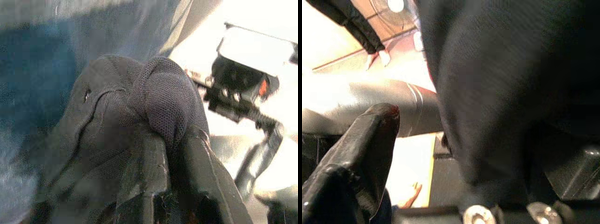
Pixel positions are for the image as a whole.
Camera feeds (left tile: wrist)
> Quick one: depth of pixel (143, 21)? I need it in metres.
0.242
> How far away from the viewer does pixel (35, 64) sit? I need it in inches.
5.8
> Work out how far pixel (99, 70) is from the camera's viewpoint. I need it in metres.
0.132
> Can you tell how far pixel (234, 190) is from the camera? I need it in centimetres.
6.1
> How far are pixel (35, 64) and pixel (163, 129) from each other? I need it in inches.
5.0
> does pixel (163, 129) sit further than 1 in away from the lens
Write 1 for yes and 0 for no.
1
